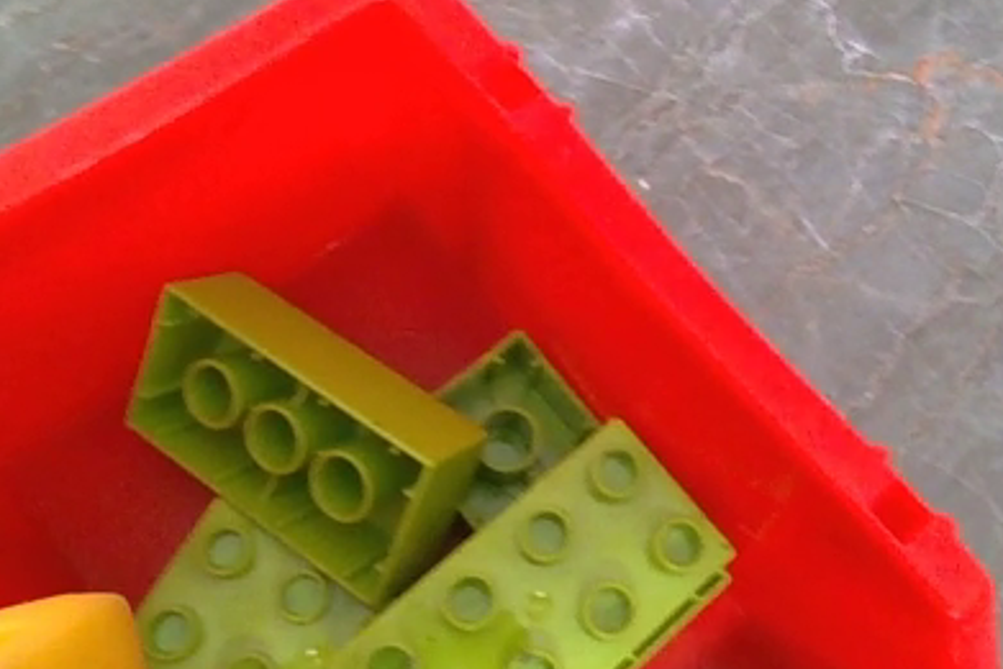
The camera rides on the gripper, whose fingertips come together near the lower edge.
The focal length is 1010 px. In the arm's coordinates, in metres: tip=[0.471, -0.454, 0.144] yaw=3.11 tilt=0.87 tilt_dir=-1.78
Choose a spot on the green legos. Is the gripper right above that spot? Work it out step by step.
Green legos: pixel (447, 575)
Going straight down, the gripper lands at: (538, 665)
Gap right in the image ≈ -0.015 m
Gap up in the image ≈ 0.015 m
Image right, in the arm's axes = (cos(yaw), sin(yaw)) = (cos(3.11), sin(3.11)) = (-1.000, 0.032)
Image up, in the arm's axes = (-sin(yaw), cos(yaw)) = (-0.032, -1.000)
Move = gap right × image right + gap up × image up = -0.015 × (-1.000, 0.032) + 0.015 × (-0.032, -1.000) = (0.015, -0.015) m
Goal = tip + move = (0.471, -0.454) + (0.015, -0.015) = (0.486, -0.469) m
Distance to move = √(0.015² + (-0.015)²) = 0.021 m
Lined up (within 0.02 m)? 0.021 ≥ 0.02, so no
